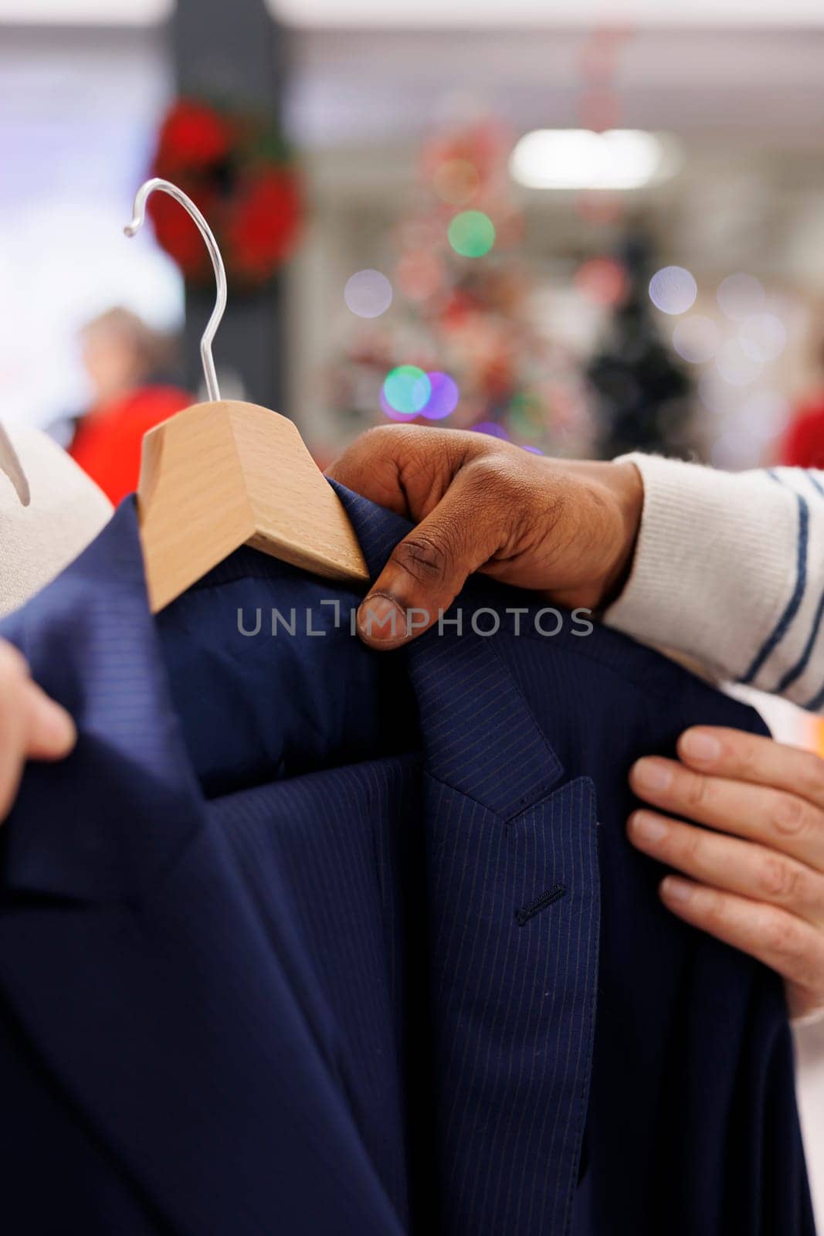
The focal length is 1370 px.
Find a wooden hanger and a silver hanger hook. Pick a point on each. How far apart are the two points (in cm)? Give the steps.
Wooden hanger: pixel (232, 475), depth ≈ 54.2 cm
Silver hanger hook: pixel (215, 263), depth ≈ 58.4 cm
Difference across the image ≈ 9.6 cm
Depth difference = 58.4 - 54.2 = 4.2 cm
Total distance = sqrt(difference across the image^2 + depth difference^2) = sqrt(9.6^2 + 4.2^2) = 10.5 cm
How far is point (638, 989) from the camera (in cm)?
62.2
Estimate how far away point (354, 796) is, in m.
0.554
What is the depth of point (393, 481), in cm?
61.4
